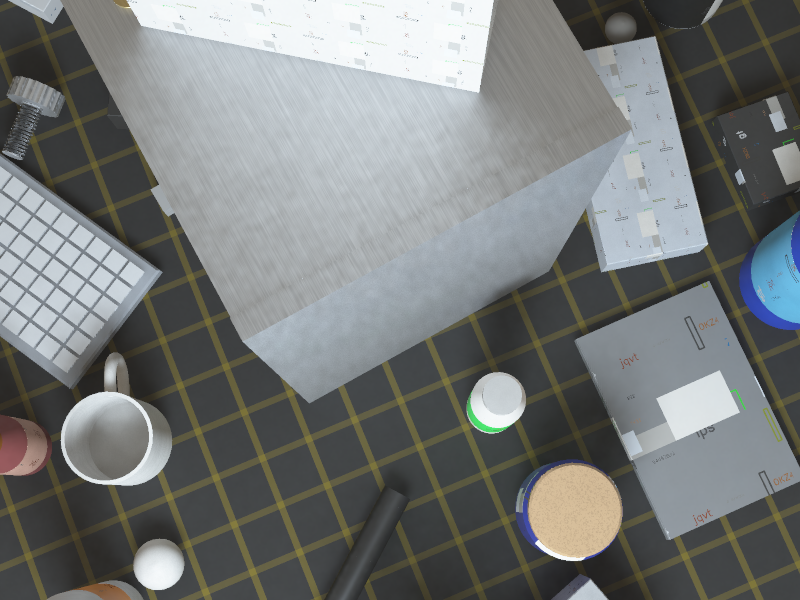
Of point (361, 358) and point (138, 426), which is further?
point (138, 426)

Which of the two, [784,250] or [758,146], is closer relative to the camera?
[784,250]

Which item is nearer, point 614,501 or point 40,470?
point 614,501

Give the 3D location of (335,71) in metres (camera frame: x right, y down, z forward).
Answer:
(-0.036, -0.128, 0.697)

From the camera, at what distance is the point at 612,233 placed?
108.2cm

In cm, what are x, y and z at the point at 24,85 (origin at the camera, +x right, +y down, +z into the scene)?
(-33.2, -19.0, 109.9)

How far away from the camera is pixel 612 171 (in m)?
1.09

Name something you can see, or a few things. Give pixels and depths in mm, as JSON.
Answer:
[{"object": "ball", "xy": [620, 28], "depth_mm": 1122}, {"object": "jar", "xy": [569, 509], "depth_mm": 982}]

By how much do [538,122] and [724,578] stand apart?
548mm

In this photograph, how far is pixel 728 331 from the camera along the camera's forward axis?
109.4 cm

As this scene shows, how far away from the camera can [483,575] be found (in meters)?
1.07

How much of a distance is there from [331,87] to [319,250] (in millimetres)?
93

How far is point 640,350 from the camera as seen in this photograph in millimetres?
1092

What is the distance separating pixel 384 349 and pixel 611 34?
364 millimetres

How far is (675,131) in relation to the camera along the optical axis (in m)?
1.10

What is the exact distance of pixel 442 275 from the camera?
0.82 m

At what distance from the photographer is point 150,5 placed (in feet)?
2.18

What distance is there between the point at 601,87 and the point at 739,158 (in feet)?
1.48
